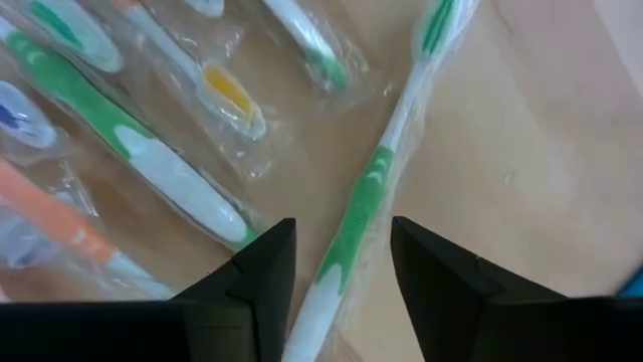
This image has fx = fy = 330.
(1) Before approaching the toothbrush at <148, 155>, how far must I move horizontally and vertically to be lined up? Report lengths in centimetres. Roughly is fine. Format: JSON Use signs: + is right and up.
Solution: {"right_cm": -7, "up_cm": 2}
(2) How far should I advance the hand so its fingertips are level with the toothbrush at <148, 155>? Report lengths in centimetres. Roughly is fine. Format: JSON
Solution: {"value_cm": 2}
